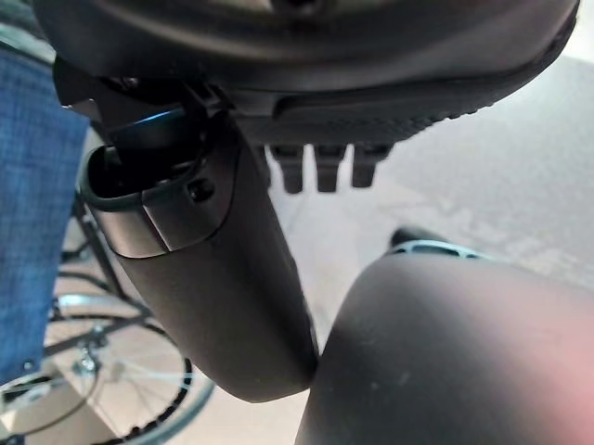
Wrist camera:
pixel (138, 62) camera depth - 1.8 in
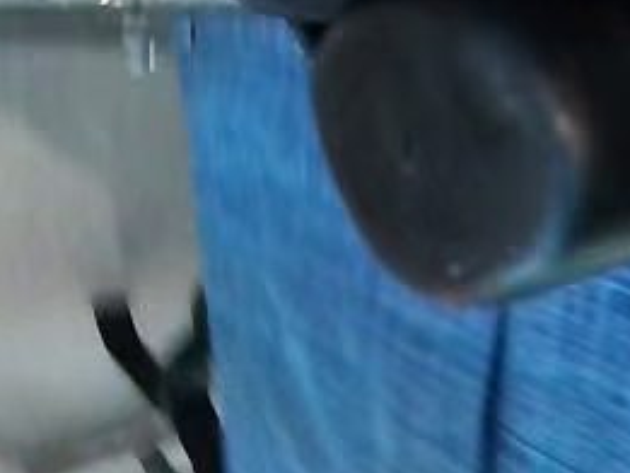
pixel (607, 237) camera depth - 2.3 in
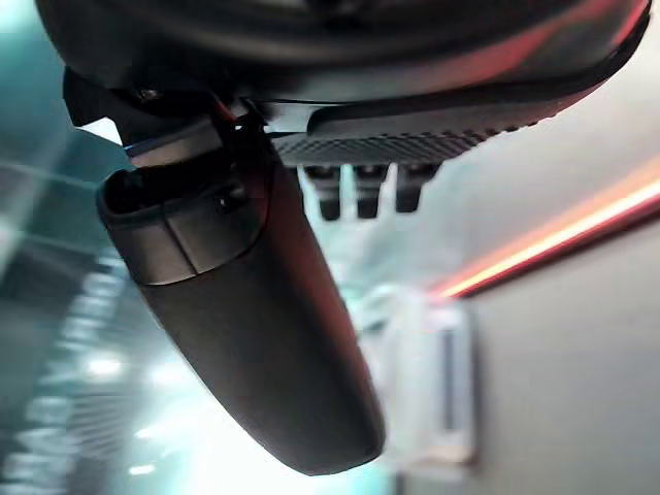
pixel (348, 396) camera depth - 2.9 in
